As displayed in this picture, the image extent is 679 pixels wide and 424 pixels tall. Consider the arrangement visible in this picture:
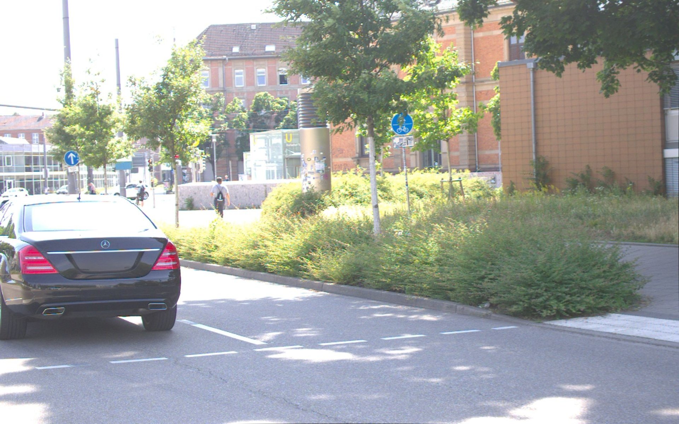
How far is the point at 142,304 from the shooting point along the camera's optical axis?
38.3ft

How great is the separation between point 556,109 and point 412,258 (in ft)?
82.9

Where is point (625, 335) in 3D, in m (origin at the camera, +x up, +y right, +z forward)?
(-1.25, 2.85, 11.98)

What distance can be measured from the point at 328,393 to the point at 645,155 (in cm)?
3001

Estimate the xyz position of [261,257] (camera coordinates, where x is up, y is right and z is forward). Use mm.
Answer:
(-870, -1324, 21144)

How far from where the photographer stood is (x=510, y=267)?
1394 centimetres

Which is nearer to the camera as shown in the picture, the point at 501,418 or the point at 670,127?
the point at 501,418

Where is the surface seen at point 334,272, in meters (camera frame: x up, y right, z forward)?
(-0.96, -0.04, 18.05)

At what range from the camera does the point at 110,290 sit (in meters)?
11.7

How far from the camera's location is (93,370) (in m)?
10.5

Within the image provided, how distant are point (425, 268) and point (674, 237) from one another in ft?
25.7

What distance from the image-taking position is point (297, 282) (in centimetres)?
1931

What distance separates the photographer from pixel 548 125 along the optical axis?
40.1 m

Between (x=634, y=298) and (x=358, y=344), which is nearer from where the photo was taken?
(x=358, y=344)

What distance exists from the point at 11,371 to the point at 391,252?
7.35 metres

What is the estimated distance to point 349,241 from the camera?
18.8m

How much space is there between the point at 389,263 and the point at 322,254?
2.78 m

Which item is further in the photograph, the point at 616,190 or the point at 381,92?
the point at 616,190

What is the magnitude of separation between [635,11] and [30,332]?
54.7ft

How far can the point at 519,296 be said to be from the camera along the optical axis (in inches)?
527

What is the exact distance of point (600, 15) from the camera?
2318cm

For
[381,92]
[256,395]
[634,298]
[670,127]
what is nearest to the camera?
[256,395]

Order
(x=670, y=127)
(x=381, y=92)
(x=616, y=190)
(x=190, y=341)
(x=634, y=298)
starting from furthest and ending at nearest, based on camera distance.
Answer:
(x=670, y=127) > (x=616, y=190) > (x=381, y=92) > (x=634, y=298) > (x=190, y=341)
